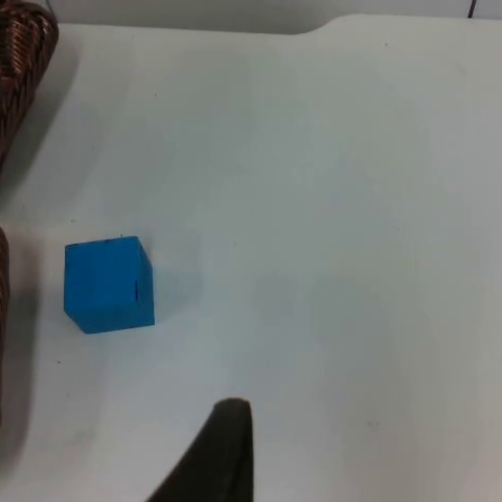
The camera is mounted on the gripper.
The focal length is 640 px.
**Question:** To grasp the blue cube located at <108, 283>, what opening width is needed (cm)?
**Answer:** About 6.3 cm.

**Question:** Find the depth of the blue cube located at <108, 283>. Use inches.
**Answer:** About 16.7 in.

